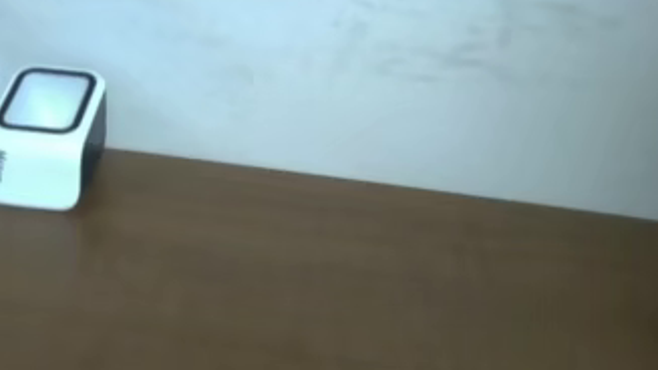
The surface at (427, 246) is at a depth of 57.6 cm.
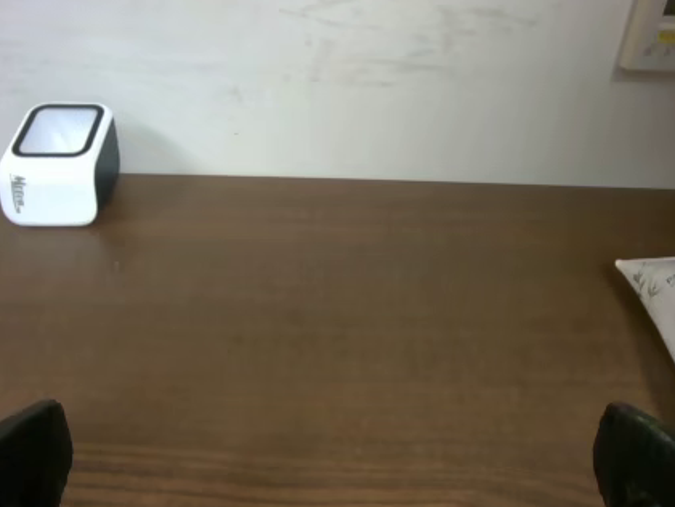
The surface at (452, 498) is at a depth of 27.3 cm.
